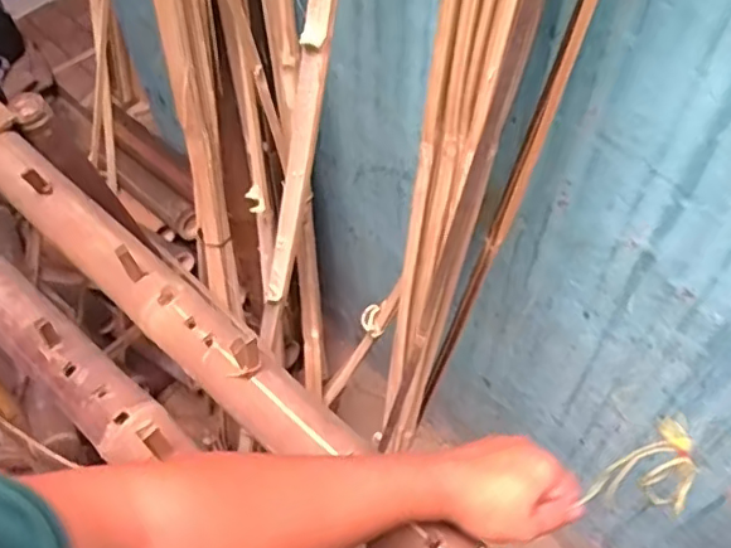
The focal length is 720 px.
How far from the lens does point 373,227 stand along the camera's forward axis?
1231mm

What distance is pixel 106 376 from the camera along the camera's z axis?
0.678 m

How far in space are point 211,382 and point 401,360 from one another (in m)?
0.243

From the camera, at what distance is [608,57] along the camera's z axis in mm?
659

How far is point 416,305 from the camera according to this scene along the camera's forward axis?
75.2cm

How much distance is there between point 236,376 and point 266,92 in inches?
18.01

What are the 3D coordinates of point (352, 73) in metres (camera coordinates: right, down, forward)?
(-0.019, -0.273, 0.997)

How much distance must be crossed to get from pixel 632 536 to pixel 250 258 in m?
0.878

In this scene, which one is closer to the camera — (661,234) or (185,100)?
(661,234)

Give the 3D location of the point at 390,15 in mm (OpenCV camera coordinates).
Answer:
(29, -313, 893)

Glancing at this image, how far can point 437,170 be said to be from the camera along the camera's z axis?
64.6cm

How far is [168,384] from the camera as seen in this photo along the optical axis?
1595 millimetres

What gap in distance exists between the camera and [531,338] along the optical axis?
104.7cm

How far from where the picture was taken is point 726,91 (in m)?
0.587

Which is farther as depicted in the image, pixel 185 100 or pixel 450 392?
pixel 450 392

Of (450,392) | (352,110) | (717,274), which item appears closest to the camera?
(717,274)

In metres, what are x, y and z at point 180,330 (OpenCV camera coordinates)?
(-0.186, 0.057, 0.714)

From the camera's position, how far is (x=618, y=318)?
2.803 ft

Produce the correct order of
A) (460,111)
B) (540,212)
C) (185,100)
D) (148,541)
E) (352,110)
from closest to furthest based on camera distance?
1. (148,541)
2. (460,111)
3. (540,212)
4. (185,100)
5. (352,110)

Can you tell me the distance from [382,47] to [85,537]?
2.427 feet

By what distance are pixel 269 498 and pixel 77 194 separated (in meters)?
0.507

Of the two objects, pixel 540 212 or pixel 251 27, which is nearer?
pixel 540 212

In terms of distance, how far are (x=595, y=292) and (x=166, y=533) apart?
2.076 feet
